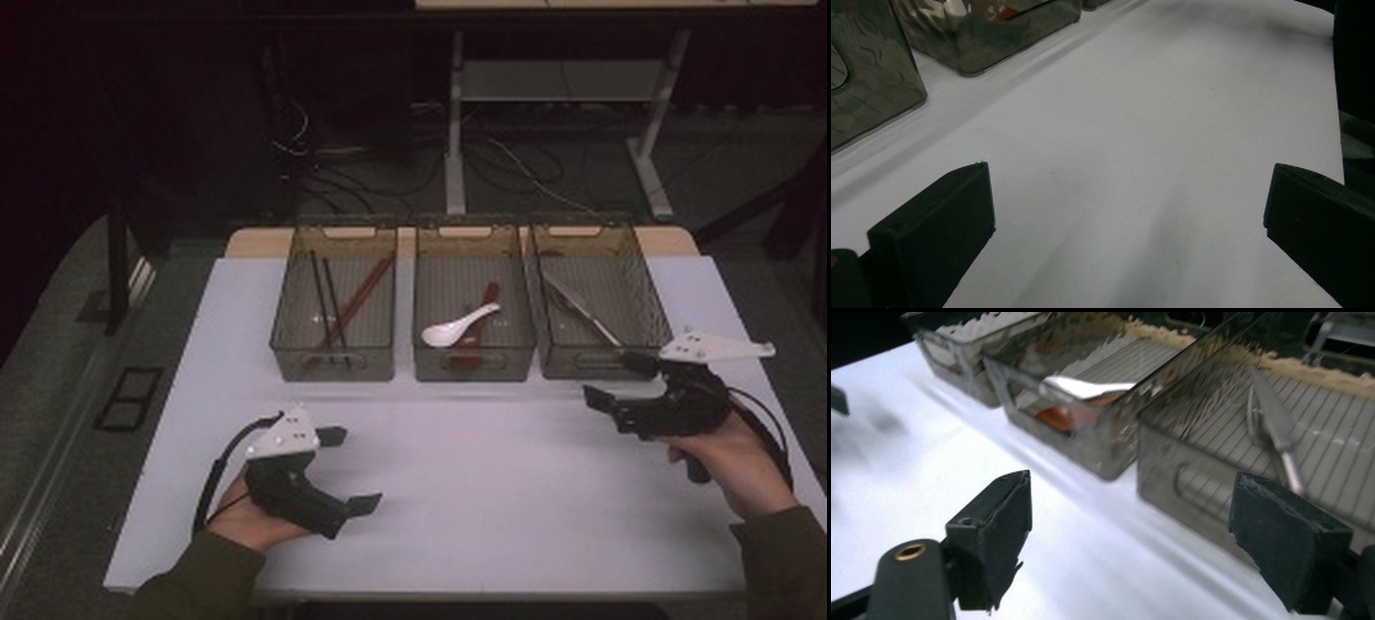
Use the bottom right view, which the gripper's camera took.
Query: distance from camera to the surface at [940, 480]?
Result: About 9.9 in
Query: Please report the distance between the lens and the knife at [1274, 428].
Result: About 9.6 in
Query: Let me know the depth of the surface at [1109, 443].
Result: About 8.0 in
Query: From this vantage point, how far off is the surface at [900, 533]?
Result: About 8.5 in
